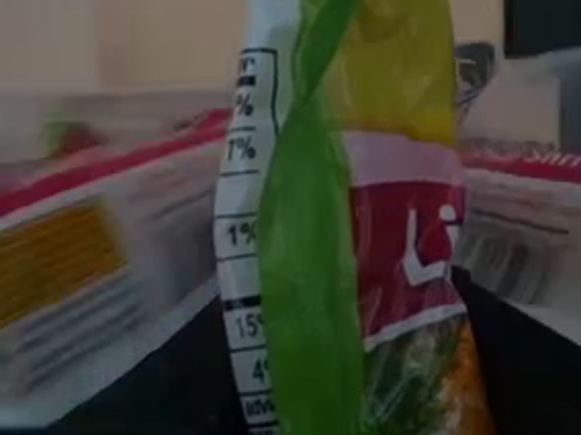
Query: Give me the depth of the point at (78,13). Answer in a sentence.
Result: From the viewpoint of this photo, the point at (78,13) is 0.213 m away.
Query: Which is closer: the point at (430,421), the point at (52,137)? Answer in a sentence.
Result: Depth-wise, of the point at (430,421) and the point at (52,137), the nearer is the point at (430,421).
Query: I'd like the distance from the camera to the point at (156,33). Answer in a sentence.
Result: The z-distance from the camera to the point at (156,33) is 0.217 m.
Query: How far is the point at (279,288) from the point at (156,33)? Answer in a sentence.
Result: The distance separating the point at (279,288) and the point at (156,33) is roughly 0.166 m.
